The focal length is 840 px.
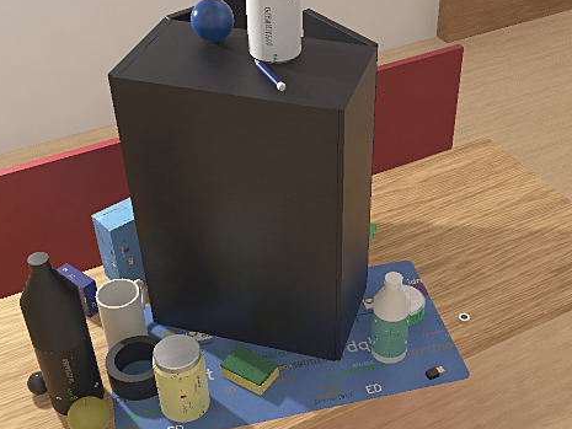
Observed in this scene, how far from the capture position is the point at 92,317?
159.1 cm

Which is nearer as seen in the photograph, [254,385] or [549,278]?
[254,385]

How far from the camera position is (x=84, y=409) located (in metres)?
1.341

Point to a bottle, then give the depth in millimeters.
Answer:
[59, 334], 1292 millimeters

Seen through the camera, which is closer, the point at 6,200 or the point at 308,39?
the point at 308,39

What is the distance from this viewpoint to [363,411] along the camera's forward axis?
2495 mm

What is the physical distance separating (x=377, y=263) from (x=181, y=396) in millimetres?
531

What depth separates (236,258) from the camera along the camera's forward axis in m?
1.403

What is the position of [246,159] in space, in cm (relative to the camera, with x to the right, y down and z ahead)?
(-5.9, -8.3, 126.9)

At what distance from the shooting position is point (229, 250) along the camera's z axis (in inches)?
54.97

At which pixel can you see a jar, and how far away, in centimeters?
(273, 10), 121.9 centimeters

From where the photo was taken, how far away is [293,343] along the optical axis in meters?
1.488

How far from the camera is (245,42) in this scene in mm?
1335

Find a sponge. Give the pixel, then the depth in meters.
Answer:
(249,369), 1.435 meters

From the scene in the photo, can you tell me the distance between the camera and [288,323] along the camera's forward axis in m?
1.460

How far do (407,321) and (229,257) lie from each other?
12.84 inches

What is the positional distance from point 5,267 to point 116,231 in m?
0.356

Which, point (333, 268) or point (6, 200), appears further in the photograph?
point (6, 200)

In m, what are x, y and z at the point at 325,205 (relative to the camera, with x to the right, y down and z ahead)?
(0.060, -0.013, 1.275)

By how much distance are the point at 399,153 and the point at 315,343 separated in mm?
812
